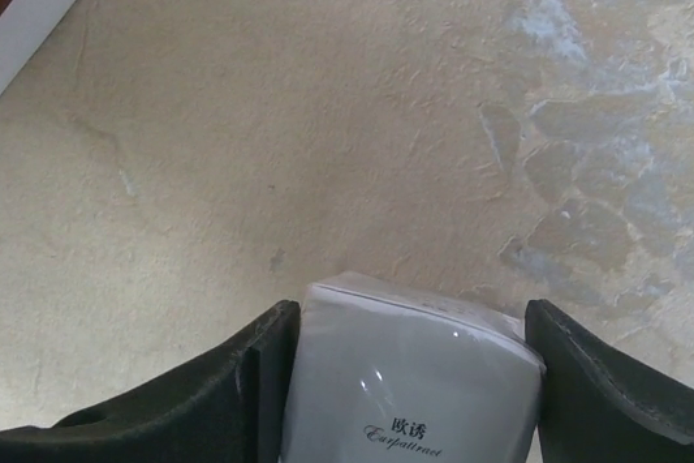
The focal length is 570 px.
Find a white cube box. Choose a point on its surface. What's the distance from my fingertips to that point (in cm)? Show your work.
Where the fingertips would meet: pixel (413, 312), depth ≈ 15.0 cm
White cube box: pixel (410, 420), depth ≈ 11.9 cm
Ahead = object depth - fingertip depth = 11.9 - 15.0 = -3.1 cm
Right of the fingertips ≈ 0.0 cm
Down from the fingertips ≈ 2.0 cm
Distance = sqrt(ahead^2 + right^2 + down^2) = sqrt((-3.1)^2 + 0.0^2 + 2.0^2) = 3.7 cm
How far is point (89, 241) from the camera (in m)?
0.176
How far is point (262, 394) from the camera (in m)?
0.111
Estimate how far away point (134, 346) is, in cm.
17.6
